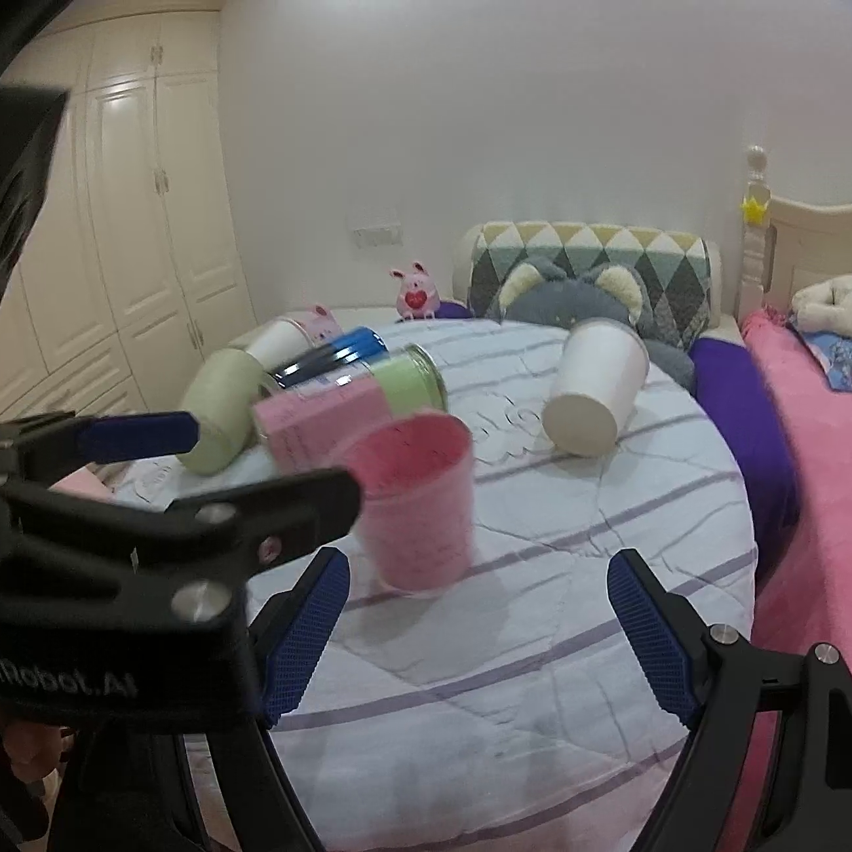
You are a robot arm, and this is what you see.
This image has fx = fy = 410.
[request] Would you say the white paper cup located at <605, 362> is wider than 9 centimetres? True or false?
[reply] false
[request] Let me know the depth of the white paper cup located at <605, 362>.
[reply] 25.5 centimetres
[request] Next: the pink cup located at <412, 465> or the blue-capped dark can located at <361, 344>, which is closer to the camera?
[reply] the pink cup
